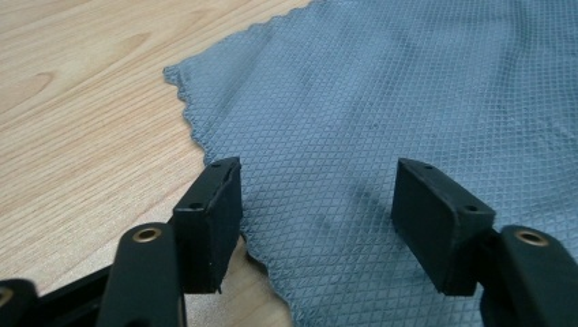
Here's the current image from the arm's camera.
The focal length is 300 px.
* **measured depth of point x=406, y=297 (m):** 0.092
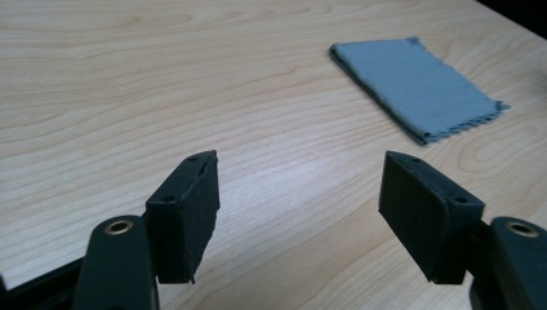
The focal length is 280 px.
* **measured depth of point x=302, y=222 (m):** 0.142
